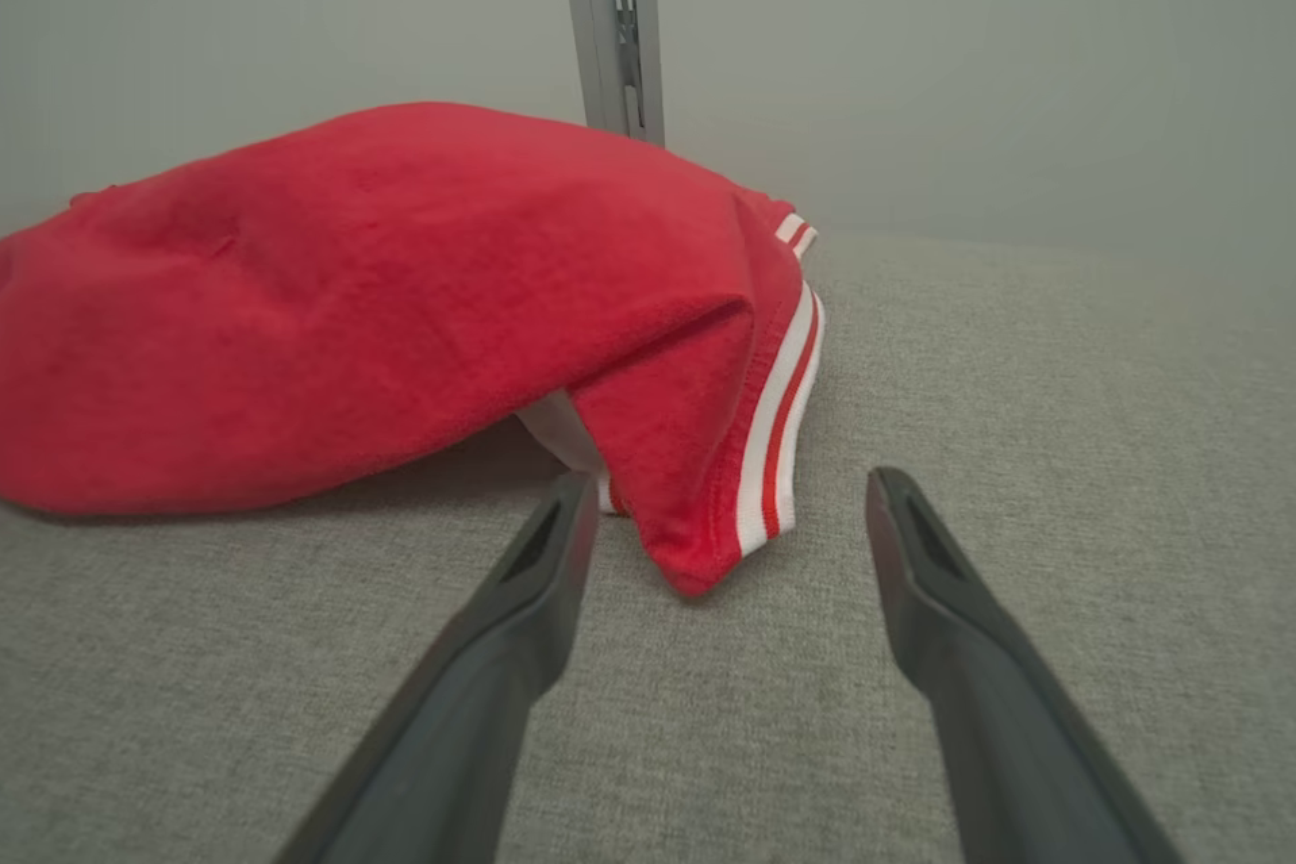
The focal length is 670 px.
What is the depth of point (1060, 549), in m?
0.178
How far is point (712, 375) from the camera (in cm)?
14.7
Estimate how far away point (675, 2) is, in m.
0.541
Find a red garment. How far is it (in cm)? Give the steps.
Position in the image: (281, 311)
Opposite edges: (319, 490), (368, 110)
Span in the image = sqrt((368 - 319)^2 + (490 - 110)^2) = 383 px
Physical span ≈ 10.3 cm
Depth = focal length * physical span / span in the image = 670 * 10.3 / 383 = 18.0 cm
